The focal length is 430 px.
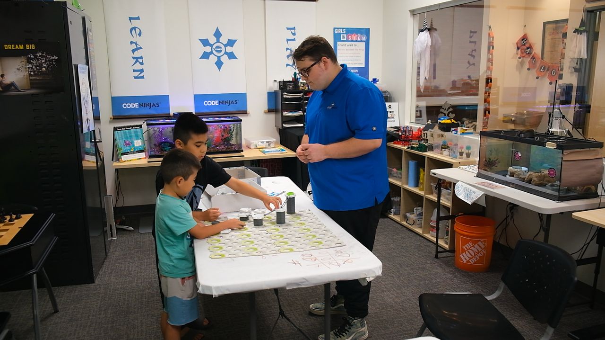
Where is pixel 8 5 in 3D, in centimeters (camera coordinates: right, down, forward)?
(-192, -107, 282)

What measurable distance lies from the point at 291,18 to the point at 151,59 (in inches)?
64.6

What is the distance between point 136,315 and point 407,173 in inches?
110

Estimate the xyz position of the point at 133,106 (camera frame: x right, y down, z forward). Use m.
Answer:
(-1.82, -0.68, 4.66)

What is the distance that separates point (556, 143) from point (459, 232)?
104 cm

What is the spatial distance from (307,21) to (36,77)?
3.03m

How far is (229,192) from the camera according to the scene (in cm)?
249

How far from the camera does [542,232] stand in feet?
10.9

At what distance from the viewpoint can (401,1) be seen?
4910 mm

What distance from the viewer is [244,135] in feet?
16.8

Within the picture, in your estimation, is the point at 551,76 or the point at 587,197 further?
the point at 551,76

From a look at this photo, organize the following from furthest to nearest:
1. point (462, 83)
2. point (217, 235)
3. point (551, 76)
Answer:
1. point (462, 83)
2. point (551, 76)
3. point (217, 235)

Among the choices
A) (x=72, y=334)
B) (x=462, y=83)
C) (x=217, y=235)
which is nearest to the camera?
(x=217, y=235)

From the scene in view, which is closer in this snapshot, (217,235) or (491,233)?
(217,235)

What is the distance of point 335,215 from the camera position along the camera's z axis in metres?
2.28

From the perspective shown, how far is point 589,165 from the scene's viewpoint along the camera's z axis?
2676 millimetres

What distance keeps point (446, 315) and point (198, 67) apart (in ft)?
12.5

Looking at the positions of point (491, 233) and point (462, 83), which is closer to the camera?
point (491, 233)

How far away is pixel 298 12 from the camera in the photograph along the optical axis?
5.00 m

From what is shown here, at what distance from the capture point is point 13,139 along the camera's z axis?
9.73 ft

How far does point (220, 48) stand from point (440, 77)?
2405 millimetres

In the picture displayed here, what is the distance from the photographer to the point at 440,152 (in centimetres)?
391

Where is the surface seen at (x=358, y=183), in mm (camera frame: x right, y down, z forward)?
(288, 71, 2209)
